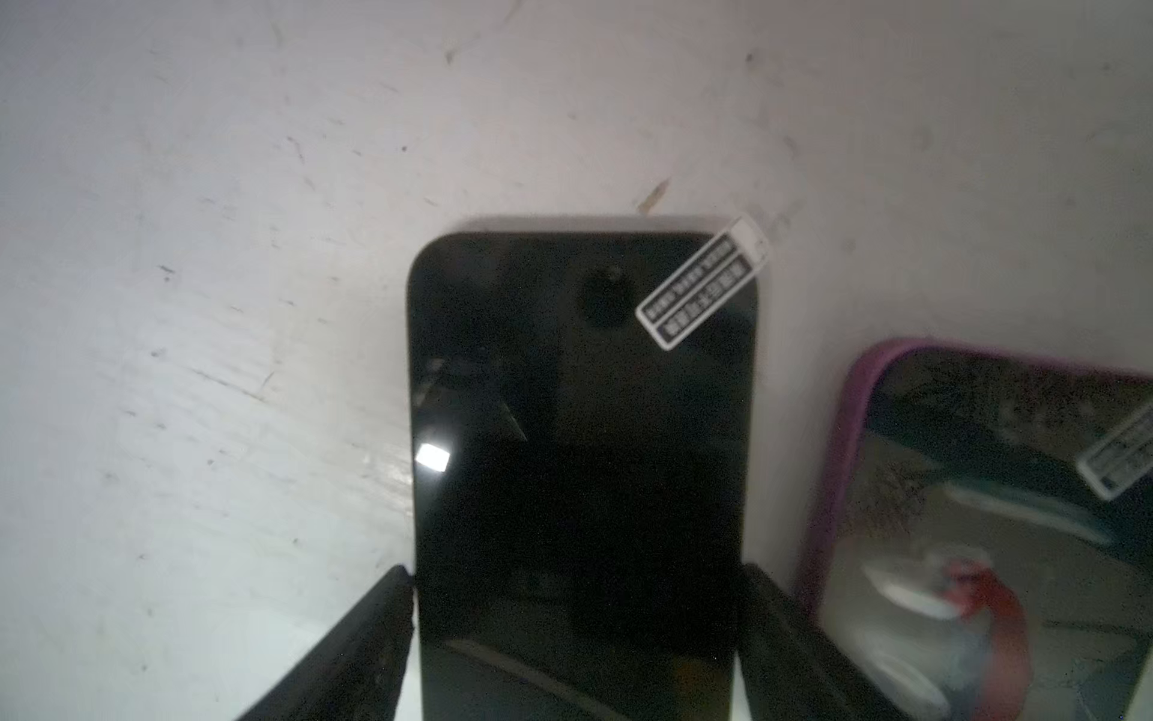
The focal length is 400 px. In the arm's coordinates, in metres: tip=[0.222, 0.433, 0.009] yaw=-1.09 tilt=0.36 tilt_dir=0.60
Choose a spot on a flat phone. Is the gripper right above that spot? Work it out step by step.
Flat phone: pixel (580, 436)
Spot straight below the gripper: (575, 587)
Gap right in the image ≈ 0.001 m
Gap up in the image ≈ 0.037 m
Image right, in the arm's axes = (cos(yaw), sin(yaw)) = (cos(-1.09), sin(-1.09)) = (0.462, -0.887)
Image up, in the arm's axes = (-sin(yaw), cos(yaw)) = (0.887, 0.462)
Move = gap right × image right + gap up × image up = 0.001 × (0.462, -0.887) + 0.037 × (0.887, 0.462) = (0.033, 0.016) m
New position = tip + move = (0.222, 0.433) + (0.033, 0.016) = (0.255, 0.449) m
Distance to move = √(0.033² + 0.016²) = 0.037 m
Lined up (within 0.02 m)? 0.037 ≥ 0.02, so no
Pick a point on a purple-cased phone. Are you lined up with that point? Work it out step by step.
Purple-cased phone: pixel (1000, 532)
Spot straight below the gripper: (575, 587)
Gap right in the image ≈ 0.088 m
Gap up in the image ≈ 0.018 m
Image right, in the arm's axes = (cos(yaw), sin(yaw)) = (cos(-1.09), sin(-1.09)) = (0.462, -0.887)
Image up, in the arm's axes = (-sin(yaw), cos(yaw)) = (0.887, 0.462)
Move = gap right × image right + gap up × image up = 0.088 × (0.462, -0.887) + 0.018 × (0.887, 0.462) = (0.057, -0.070) m
New position = tip + move = (0.222, 0.433) + (0.057, -0.070) = (0.279, 0.363) m
Distance to move = √(0.057² + (-0.070)²) = 0.090 m
Lined up (within 0.02 m)? 0.090 ≥ 0.02, so no
